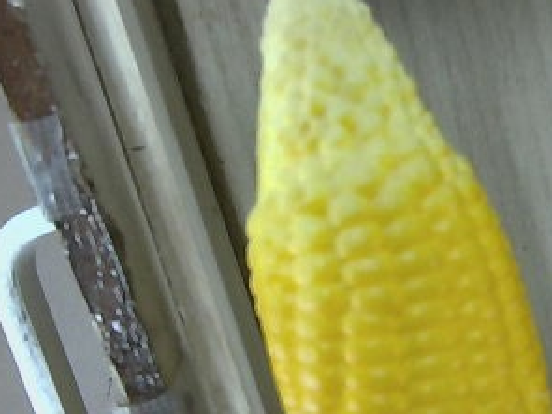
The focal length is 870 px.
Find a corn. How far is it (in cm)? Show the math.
Location: (386, 280)
Endpoints: (266, 340), (515, 266)
Apparent size = √((515 - 266)² + (340 - 266)²) = 260 px
Actual size ≈ 4.2 cm
Distance = focal length · actual size / apparent size = 870 · 4.2 / 260 = 14.1 cm
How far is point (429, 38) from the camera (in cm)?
24.0
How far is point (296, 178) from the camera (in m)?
0.134
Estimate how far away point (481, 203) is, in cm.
14.1
